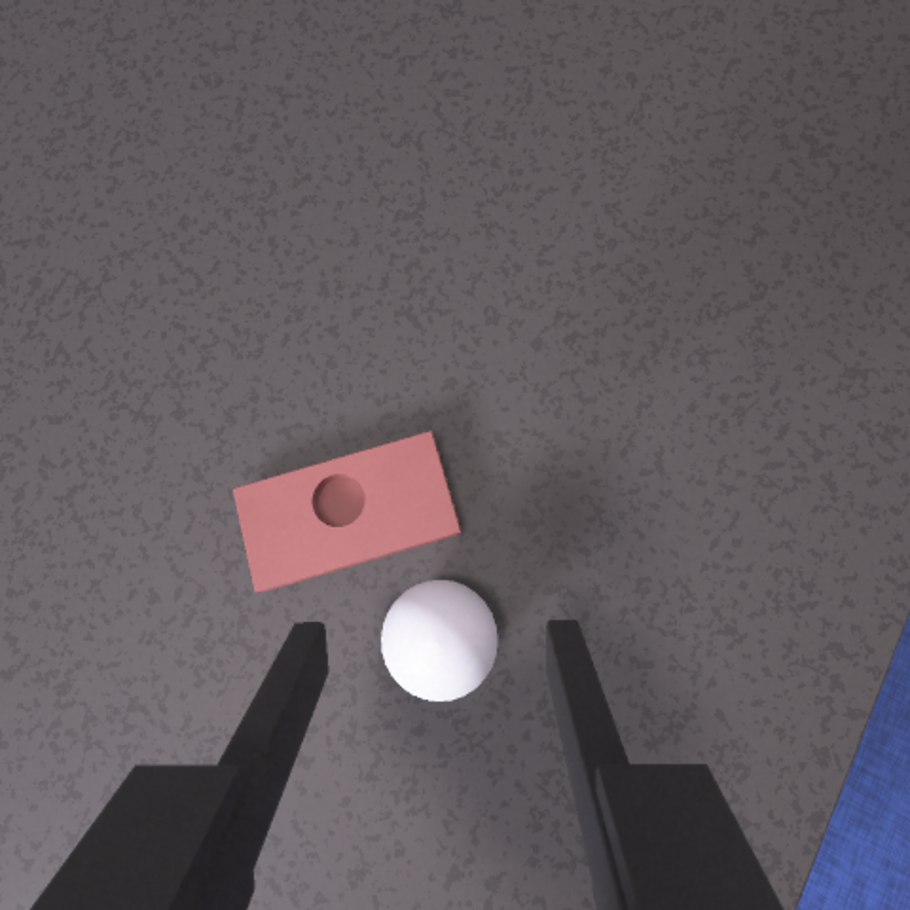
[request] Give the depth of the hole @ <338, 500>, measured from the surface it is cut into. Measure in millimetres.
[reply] 9
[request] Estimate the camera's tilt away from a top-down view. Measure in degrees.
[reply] 11
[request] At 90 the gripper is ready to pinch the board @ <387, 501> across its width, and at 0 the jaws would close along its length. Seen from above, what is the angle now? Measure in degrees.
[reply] 15
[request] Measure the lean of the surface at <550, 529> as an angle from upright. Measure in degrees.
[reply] 90
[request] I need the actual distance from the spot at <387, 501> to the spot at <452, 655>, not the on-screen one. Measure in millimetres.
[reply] 68
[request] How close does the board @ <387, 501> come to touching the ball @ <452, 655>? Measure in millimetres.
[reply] 16
